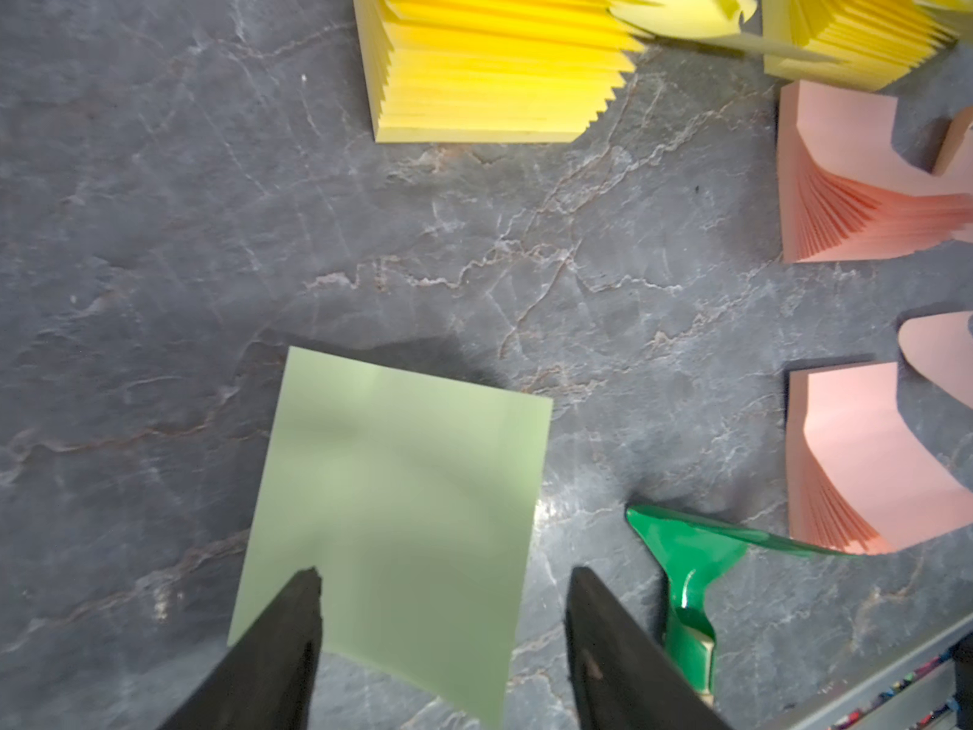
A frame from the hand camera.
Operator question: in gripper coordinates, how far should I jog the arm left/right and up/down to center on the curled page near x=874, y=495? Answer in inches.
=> 7.5 in to the right and 1.7 in down
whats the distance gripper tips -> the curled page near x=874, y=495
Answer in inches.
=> 8.2 in
